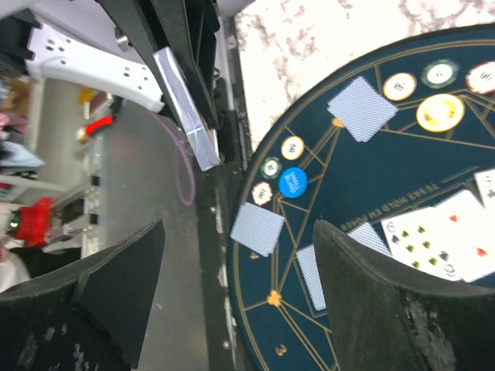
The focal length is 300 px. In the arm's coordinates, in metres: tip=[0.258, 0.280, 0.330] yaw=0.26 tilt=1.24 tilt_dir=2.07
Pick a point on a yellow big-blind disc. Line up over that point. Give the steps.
Yellow big-blind disc: at (441, 112)
Spot straight below the gripper: (384, 258)
Gap right in the image ≈ 0.096 m
Gap up in the image ≈ 0.177 m
Image right, in the arm's axes = (cos(yaw), sin(yaw)) = (cos(0.26), sin(0.26)) = (0.966, 0.257)
Image up, in the arm's axes = (-sin(yaw), cos(yaw)) = (-0.257, 0.966)
Move = gap right * image right + gap up * image up = 0.096 * (0.966, 0.257) + 0.177 * (-0.257, 0.966) = (0.047, 0.196) m
Goal = tip + move = (0.258, 0.280) + (0.047, 0.196) = (0.305, 0.476) m
Length of the move = sqrt(0.047^2 + 0.196^2) = 0.202 m
Lined up already (within 0.02 m)? 0.202 >= 0.02, so no
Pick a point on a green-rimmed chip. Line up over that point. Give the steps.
Green-rimmed chip: at (271, 168)
Spot straight below the gripper: (384, 258)
Gap right in the image ≈ -0.165 m
Gap up in the image ≈ 0.163 m
Image right, in the arm's axes = (cos(yaw), sin(yaw)) = (cos(0.26), sin(0.26)) = (0.966, 0.257)
Image up, in the arm's axes = (-sin(yaw), cos(yaw)) = (-0.257, 0.966)
Move = gap right * image right + gap up * image up = -0.165 * (0.966, 0.257) + 0.163 * (-0.257, 0.966) = (-0.201, 0.115) m
Goal = tip + move = (0.258, 0.280) + (-0.201, 0.115) = (0.057, 0.395) m
Length of the move = sqrt((-0.201)^2 + 0.115^2) = 0.232 m
Lined up already (within 0.02 m)? 0.232 >= 0.02, so no
